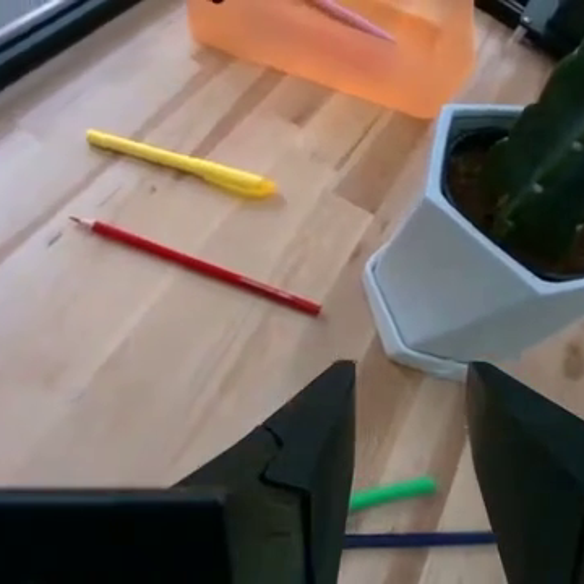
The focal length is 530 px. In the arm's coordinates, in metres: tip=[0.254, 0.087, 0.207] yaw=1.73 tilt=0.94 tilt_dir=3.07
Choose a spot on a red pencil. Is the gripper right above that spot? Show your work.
Red pencil: at (111, 232)
Where the gripper would land: (273, 532)
Gap right in the picture: about -0.125 m
Gap up in the picture: about 0.174 m
Picture right, in the arm's axes = (cos(yaw), sin(yaw)) = (cos(1.73), sin(1.73)) = (-0.159, 0.987)
Picture up, in the arm's axes = (-sin(yaw), cos(yaw)) = (-0.987, -0.159)
Move = gap right * picture right + gap up * picture up = -0.125 * (-0.159, 0.987) + 0.174 * (-0.987, -0.159) = (-0.152, -0.151) m
Target = tip + move = (0.254, 0.087) + (-0.152, -0.151) = (0.102, -0.064) m
Length of the move = sqrt((-0.152)^2 + (-0.151)^2) = 0.214 m
Lined up (within 0.02 m)? 0.214 >= 0.02, so no
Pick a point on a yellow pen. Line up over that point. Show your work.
Yellow pen: at (232, 179)
Where the gripper would land: (273, 532)
Gap right in the picture: about -0.056 m
Gap up in the picture: about 0.240 m
Picture right, in the arm's axes = (cos(yaw), sin(yaw)) = (cos(1.73), sin(1.73)) = (-0.159, 0.987)
Picture up, in the arm's axes = (-sin(yaw), cos(yaw)) = (-0.987, -0.159)
Move = gap right * picture right + gap up * picture up = -0.056 * (-0.159, 0.987) + 0.240 * (-0.987, -0.159) = (-0.228, -0.093) m
Target = tip + move = (0.254, 0.087) + (-0.228, -0.093) = (0.026, -0.006) m
Length of the move = sqrt((-0.228)^2 + (-0.093)^2) = 0.246 m
Lined up before moving (within 0.02 m)? 0.246 >= 0.02, so no
